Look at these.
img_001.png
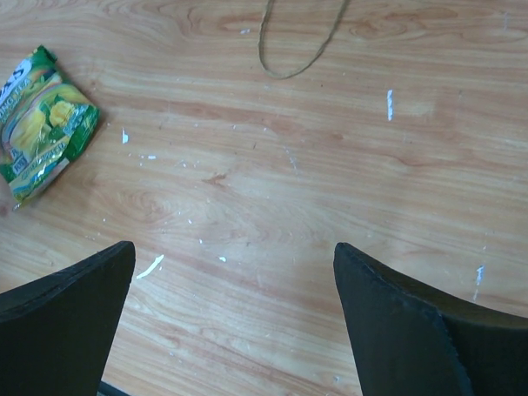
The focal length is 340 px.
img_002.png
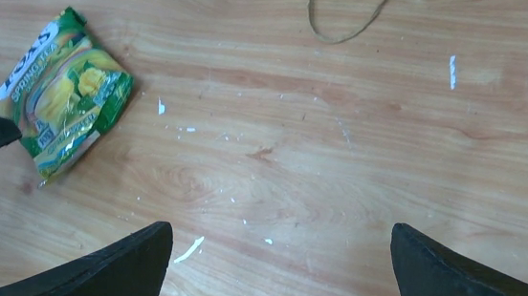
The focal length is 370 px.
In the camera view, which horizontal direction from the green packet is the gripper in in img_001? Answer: right
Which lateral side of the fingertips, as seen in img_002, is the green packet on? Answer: left
